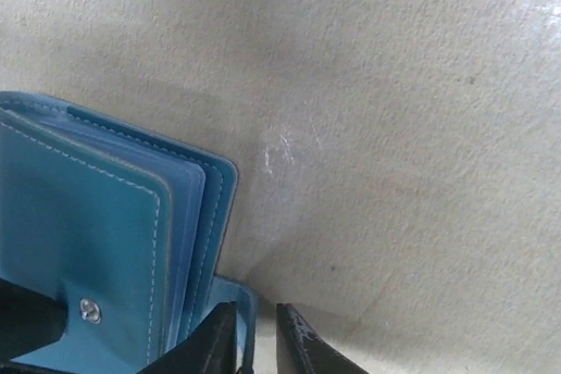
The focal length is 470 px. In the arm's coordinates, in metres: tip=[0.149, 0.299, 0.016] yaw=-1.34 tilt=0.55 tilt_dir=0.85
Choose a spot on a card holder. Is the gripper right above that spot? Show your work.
Card holder: pixel (112, 197)
Spot straight below the gripper: (260, 312)
Error right in the picture ≈ -0.033 m
Error up in the picture ≈ 0.043 m
Picture right, in the arm's axes = (cos(yaw), sin(yaw)) = (cos(-1.34), sin(-1.34)) = (0.229, -0.973)
Picture up, in the arm's axes = (-sin(yaw), cos(yaw)) = (0.973, 0.229)
Move = error right · picture right + error up · picture up = -0.033 · (0.229, -0.973) + 0.043 · (0.973, 0.229) = (0.034, 0.042) m
Goal = tip + move = (0.149, 0.299) + (0.034, 0.042) = (0.183, 0.341) m
Distance to move = √(0.034² + 0.042²) = 0.054 m
Lined up (within 0.02 m)? 0.054 ≥ 0.02, so no
